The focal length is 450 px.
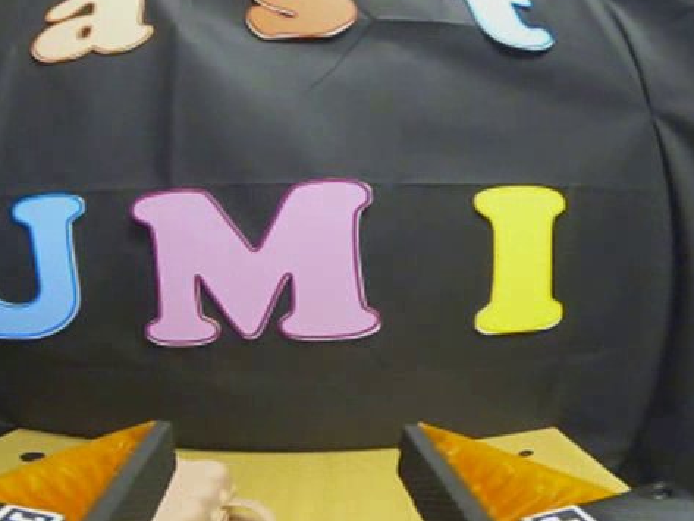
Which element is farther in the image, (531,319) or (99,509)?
(531,319)

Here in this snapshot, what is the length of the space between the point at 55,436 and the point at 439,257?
844 millimetres

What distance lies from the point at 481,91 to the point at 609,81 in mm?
336

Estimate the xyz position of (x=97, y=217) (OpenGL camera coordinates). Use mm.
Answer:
(-390, 81, -621)

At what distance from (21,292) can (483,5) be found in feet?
3.407

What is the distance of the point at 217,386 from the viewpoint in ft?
2.227

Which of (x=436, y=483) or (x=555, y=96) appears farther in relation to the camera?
(x=555, y=96)

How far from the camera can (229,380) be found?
0.679m

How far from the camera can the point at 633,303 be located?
2.451ft

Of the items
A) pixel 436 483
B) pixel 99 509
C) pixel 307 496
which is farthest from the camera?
pixel 307 496

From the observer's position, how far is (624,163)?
0.708 m

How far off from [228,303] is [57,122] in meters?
0.464

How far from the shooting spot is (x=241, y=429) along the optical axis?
69.5 cm

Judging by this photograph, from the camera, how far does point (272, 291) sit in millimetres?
663

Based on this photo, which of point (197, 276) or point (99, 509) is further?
point (197, 276)

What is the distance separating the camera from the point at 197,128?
620 millimetres

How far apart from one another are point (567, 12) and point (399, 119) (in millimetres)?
529

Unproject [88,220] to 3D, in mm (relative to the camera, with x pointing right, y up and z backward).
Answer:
(-407, 77, -620)

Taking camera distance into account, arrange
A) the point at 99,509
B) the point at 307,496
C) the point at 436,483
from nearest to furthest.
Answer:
the point at 99,509 < the point at 436,483 < the point at 307,496

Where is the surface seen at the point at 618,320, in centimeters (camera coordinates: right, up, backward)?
(55.6, -12.6, -74.8)

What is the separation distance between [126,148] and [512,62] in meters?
0.678

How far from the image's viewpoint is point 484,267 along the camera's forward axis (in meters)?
0.698

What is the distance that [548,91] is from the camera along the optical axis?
677mm
